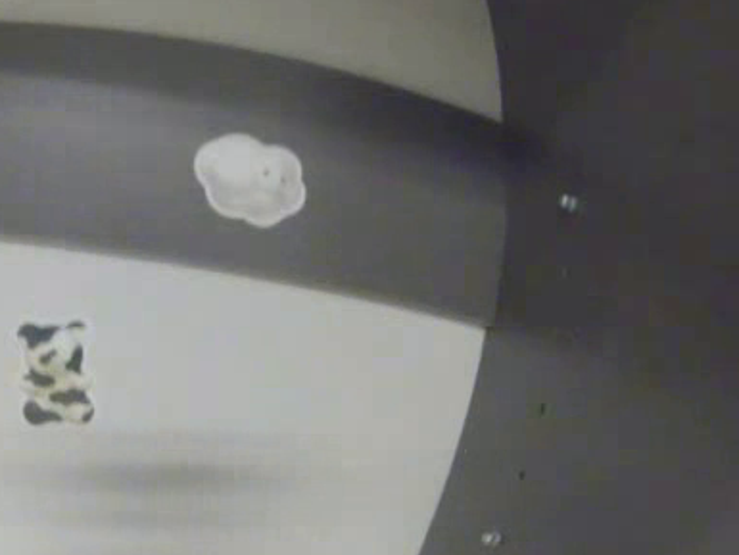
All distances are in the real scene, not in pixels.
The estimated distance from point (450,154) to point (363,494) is 19 cm.
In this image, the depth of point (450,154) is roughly 30 cm.
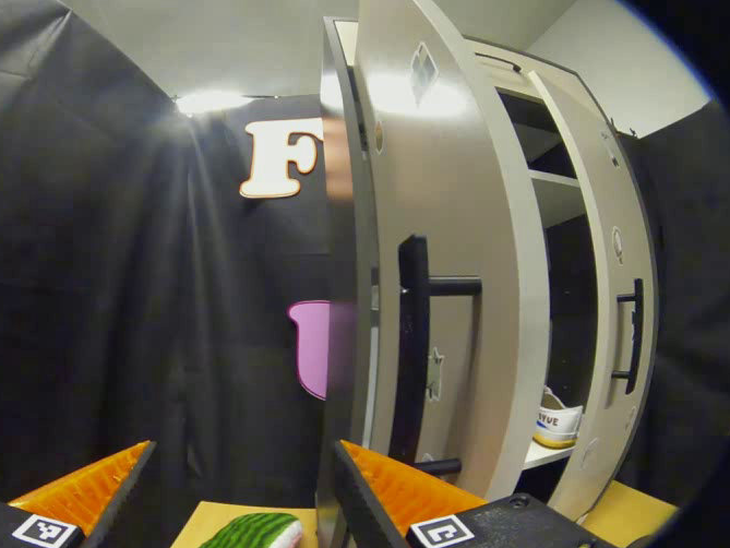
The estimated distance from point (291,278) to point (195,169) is 49 cm.
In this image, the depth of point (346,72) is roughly 39 cm.
